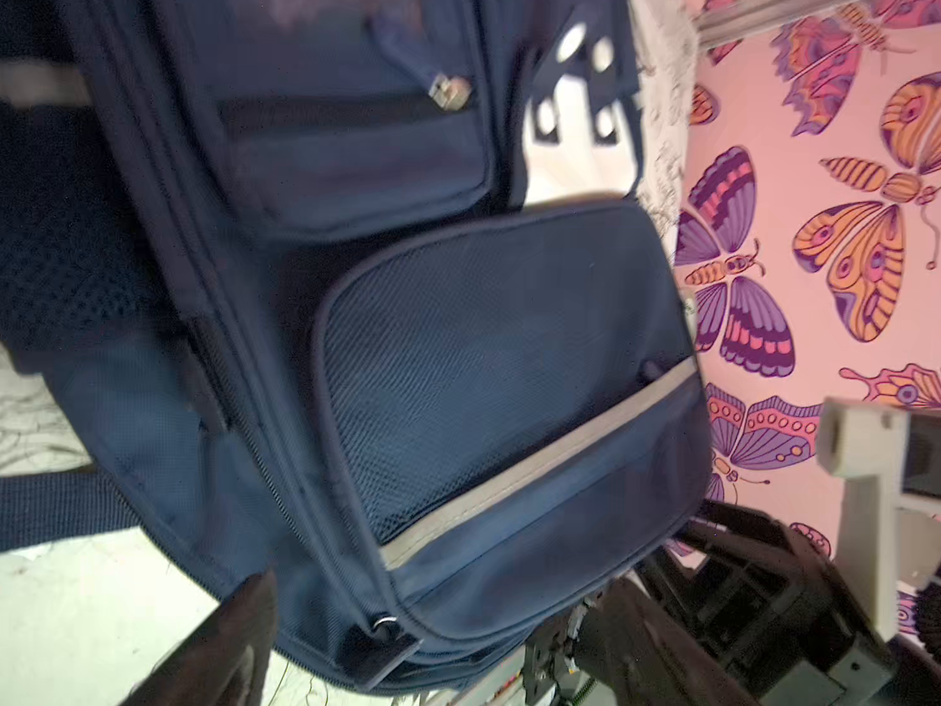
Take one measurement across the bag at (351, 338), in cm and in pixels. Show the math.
Actual size ≈ 31.6 cm
Edge pixels: (0, 338), (689, 338)
Apparent size = 689 - 0 = 689 px
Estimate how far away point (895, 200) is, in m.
0.539
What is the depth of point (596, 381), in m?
0.225
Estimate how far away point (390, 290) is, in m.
0.153
